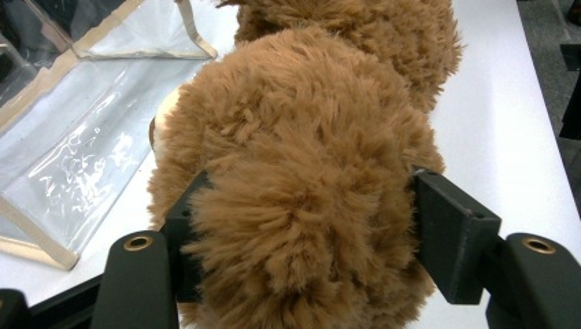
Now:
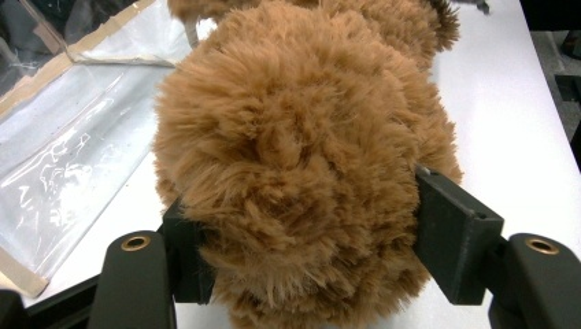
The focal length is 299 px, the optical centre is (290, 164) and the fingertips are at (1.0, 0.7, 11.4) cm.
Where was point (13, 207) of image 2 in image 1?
[40, 195]
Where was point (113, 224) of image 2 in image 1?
[129, 206]
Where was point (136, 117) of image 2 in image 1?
[143, 108]
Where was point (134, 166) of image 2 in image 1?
[145, 153]
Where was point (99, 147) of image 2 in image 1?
[110, 138]
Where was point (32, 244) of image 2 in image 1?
[61, 226]
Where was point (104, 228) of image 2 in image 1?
[122, 210]
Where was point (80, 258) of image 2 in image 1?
[104, 236]
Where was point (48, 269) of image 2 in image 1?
[78, 245]
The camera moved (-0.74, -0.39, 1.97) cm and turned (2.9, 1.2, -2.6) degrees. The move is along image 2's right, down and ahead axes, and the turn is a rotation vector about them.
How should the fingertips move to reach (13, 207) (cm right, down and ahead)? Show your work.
Same point in image 1: (40, 195)
Lens distortion: small
Without the rotation = (40, 195) rotated by (-2.9, -1.2, 2.6) degrees = (26, 199)
Parallax in x = 26 - 13 = 13 px
Pixels from centre = 26 - 290 = -264 px
Depth = (focal length × move right - pixels from centre × move ahead) / parallax = (299 × (-0.74) - (-264) × 1.97) / 13 = (-221.26 - (-520.08)) / 13 = 298.82 / 13 = 23.0 cm
Right of the camera ≈ -21.6 cm
Down from the camera ≈ 3.3 cm
Offset = (right, down, depth) - fingertips = (-21.6, 3.3, 23.0) - (1.0, 0.7, 11.4) = (-22.6, 2.6, 11.6) cm
Would closing now pinch that exact spot? no
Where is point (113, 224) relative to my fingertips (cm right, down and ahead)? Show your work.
Same point in image 1: (129, 206)
Lens distortion: small
Without the rotation = (129, 206) rotated by (-2.9, -1.2, 2.6) degrees = (117, 214)
Parallax in y = 214 - 224 = -10 px
Pixels from centre = 214 - 164 = 50 px
Depth = (focal length × move down - pixels from centre × move ahead) / parallax = (299 × (-0.39) - 50 × 1.97) / (-10) = (-116.61 - 98.5) / (-10) = -215.11 / (-10) = 21.5 cm
Right of the camera ≈ -12.9 cm
Down from the camera ≈ 4.3 cm
Offset = (right, down, depth) - fingertips = (-12.9, 4.3, 21.5) - (1.0, 0.7, 11.4) = (-13.9, 3.6, 10.1) cm
Would closing now pinch that exact spot? no
